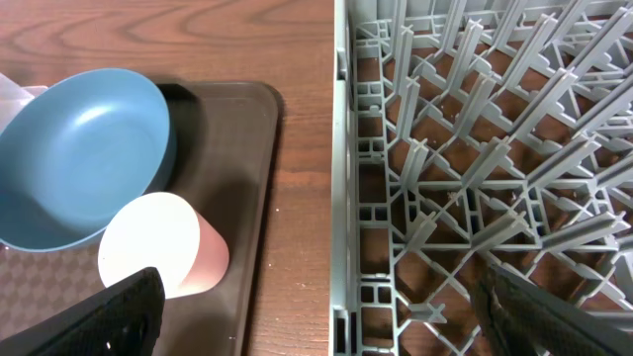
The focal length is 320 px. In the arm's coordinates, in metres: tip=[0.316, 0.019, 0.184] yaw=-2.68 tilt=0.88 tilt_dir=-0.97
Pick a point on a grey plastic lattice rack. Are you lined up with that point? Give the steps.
Grey plastic lattice rack: pixel (485, 83)
Where the gripper would land if it went straight down: (339, 309)
Error right in the image ≈ 0.109 m
Error up in the image ≈ 0.151 m
Image right, in the arm's axes = (cos(yaw), sin(yaw)) = (cos(-2.68), sin(-2.68)) = (-0.895, -0.445)
Image up, in the arm's axes = (-sin(yaw), cos(yaw)) = (0.445, -0.895)
Move = error right × image right + error up × image up = 0.109 × (-0.895, -0.445) + 0.151 × (0.445, -0.895) = (-0.030, -0.184) m
Target = tip + move = (0.316, 0.019) + (-0.030, -0.184) = (0.286, -0.165) m
Distance to move = √((-0.030)² + (-0.184)²) = 0.186 m
Lined up (within 0.02 m)? 0.186 ≥ 0.02, so no
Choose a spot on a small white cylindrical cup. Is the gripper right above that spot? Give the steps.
Small white cylindrical cup: pixel (159, 236)
Where the gripper would land if it went straight down: (339, 309)
Error right in the image ≈ -0.127 m
Error up in the image ≈ 0.046 m
Image right, in the arm's axes = (cos(yaw), sin(yaw)) = (cos(-2.68), sin(-2.68)) = (-0.895, -0.445)
Image up, in the arm's axes = (-sin(yaw), cos(yaw)) = (0.445, -0.895)
Move = error right × image right + error up × image up = -0.127 × (-0.895, -0.445) + 0.046 × (0.445, -0.895) = (0.134, 0.015) m
Target = tip + move = (0.316, 0.019) + (0.134, 0.015) = (0.450, 0.034) m
Distance to move = √(0.134² + 0.015²) = 0.135 m
Lined up (within 0.02 m)? 0.135 ≥ 0.02, so no
